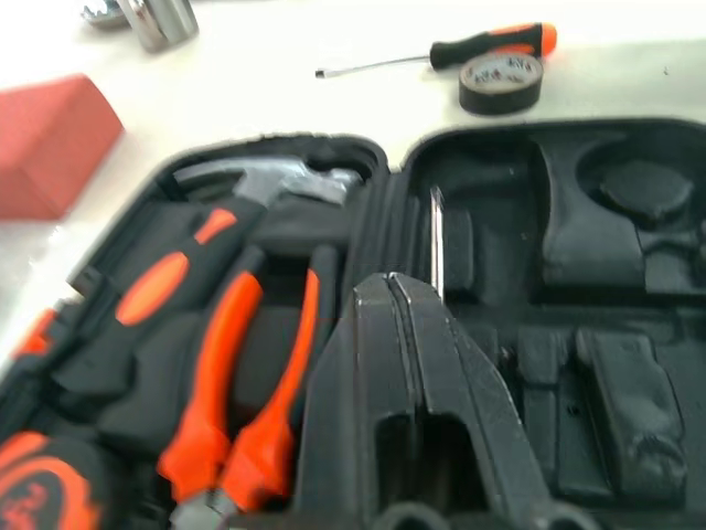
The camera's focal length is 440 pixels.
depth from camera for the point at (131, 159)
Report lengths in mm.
335
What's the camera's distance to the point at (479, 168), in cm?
22.2
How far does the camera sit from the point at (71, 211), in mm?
303
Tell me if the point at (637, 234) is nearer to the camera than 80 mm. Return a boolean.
False
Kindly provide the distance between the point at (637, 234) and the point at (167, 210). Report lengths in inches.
8.8
